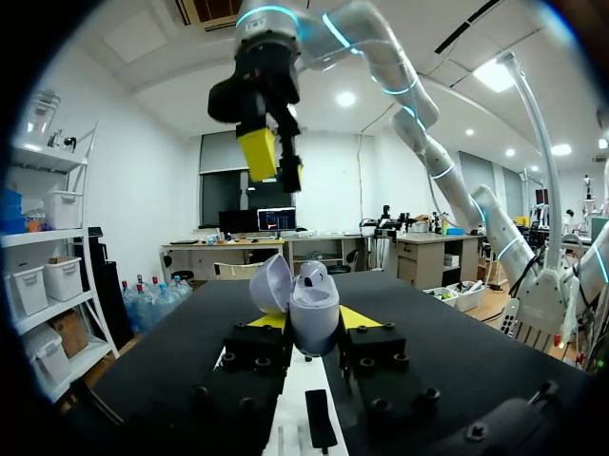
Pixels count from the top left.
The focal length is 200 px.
Tell me how far into the scene the earbud case at [314, 308] sits, measured from the camera.
(A) 62 millimetres
(B) 90 millimetres
(C) 29 millimetres
(D) 42 millimetres
Answer: B
How far is point [446, 111] from me, looking through this camera?
(A) 589 millimetres
(B) 3611 millimetres
(C) 1077 millimetres
(D) 1972 millimetres
Answer: D
Can you tell how far point [206, 186] is from the camera?
(A) 4917 millimetres
(B) 8596 millimetres
(C) 1609 millimetres
(D) 2812 millimetres
Answer: D
Please report the distance between the lens and point [436, 249].
(A) 809 millimetres
(B) 381 millimetres
(C) 1719 millimetres
Answer: C
Guess how far point [237, 321] is from the lens.
(A) 215 millimetres
(B) 382 millimetres
Answer: B
Looking at this photo, what's the depth of point [203, 366]?
(A) 461 millimetres
(B) 219 millimetres
(C) 970 millimetres
Answer: B
How much distance separates the camera from point [431, 256]?
(A) 417 millimetres
(B) 845 millimetres
(C) 206 millimetres
(D) 1710 millimetres
Answer: D
More than 200 millimetres between the camera and point [272, 331]?
(A) No
(B) Yes
Answer: A
